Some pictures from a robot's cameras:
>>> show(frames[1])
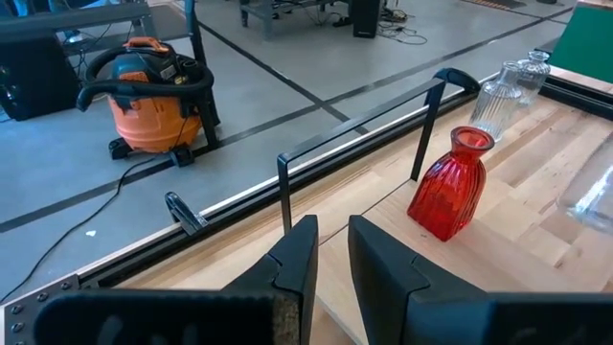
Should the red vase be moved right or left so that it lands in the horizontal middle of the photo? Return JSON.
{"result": "left"}

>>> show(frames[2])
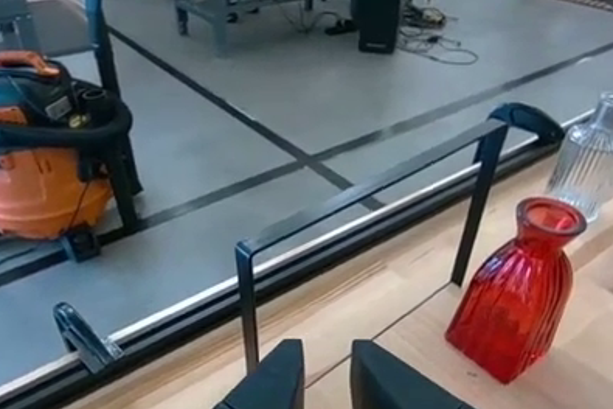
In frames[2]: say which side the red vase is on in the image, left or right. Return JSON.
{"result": "right"}

